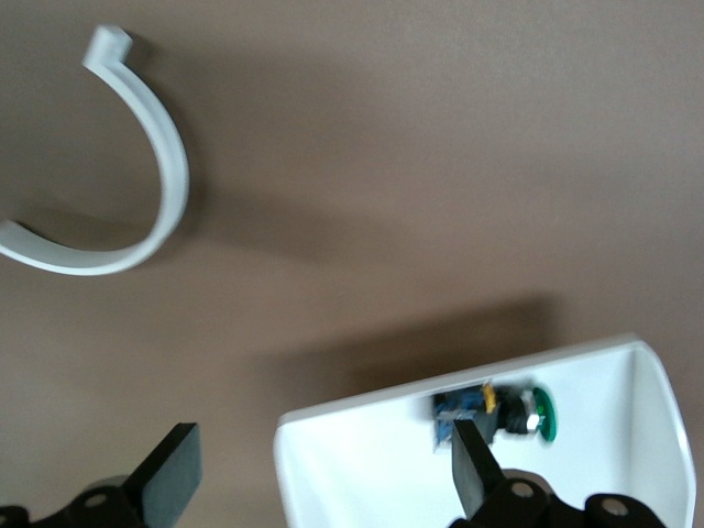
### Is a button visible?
Yep.

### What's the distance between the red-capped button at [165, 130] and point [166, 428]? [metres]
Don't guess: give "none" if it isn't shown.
none

